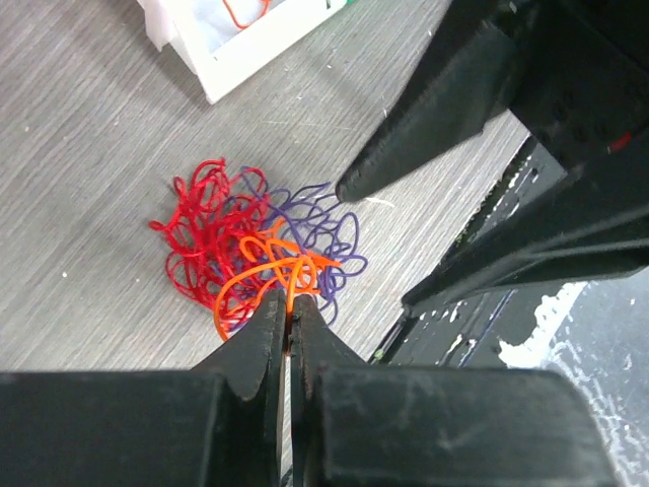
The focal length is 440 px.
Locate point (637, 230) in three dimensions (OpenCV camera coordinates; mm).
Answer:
(88, -4, 129)

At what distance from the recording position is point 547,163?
41.2cm

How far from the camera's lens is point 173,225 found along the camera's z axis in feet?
0.967

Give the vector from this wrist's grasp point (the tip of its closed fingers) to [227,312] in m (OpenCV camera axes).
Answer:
(-0.053, 0.029, 0.149)

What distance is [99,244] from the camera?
0.918ft

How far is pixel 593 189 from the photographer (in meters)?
0.109

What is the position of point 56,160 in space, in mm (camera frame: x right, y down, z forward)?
(-172, -53, 268)

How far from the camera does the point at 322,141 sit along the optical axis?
0.333 meters

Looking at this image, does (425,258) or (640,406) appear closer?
(425,258)

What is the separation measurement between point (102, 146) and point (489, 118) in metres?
0.235

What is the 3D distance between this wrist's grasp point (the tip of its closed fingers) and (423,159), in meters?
0.074

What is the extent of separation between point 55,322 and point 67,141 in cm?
11.8

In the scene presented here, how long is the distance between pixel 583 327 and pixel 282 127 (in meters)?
0.339

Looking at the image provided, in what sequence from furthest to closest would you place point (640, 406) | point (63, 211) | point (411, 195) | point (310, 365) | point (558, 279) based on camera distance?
1. point (640, 406)
2. point (411, 195)
3. point (63, 211)
4. point (558, 279)
5. point (310, 365)

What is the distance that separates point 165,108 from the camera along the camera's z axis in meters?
0.291

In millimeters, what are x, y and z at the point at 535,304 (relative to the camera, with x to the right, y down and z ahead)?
(190, 55, 408)

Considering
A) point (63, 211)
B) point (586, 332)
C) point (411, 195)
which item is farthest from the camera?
point (586, 332)

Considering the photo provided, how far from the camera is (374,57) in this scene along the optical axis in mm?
346

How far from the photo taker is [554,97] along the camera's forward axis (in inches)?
6.08

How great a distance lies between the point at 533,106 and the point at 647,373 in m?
0.430

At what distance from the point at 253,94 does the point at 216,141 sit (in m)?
0.044

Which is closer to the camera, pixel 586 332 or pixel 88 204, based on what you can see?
pixel 88 204

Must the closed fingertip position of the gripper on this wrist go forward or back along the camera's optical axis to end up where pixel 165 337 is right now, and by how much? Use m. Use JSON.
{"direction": "forward", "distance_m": 0.149}

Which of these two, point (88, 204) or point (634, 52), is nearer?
point (634, 52)

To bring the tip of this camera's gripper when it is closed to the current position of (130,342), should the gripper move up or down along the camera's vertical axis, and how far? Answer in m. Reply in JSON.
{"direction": "down", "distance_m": 0.049}

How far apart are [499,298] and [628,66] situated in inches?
11.67

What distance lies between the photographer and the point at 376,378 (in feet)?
0.114
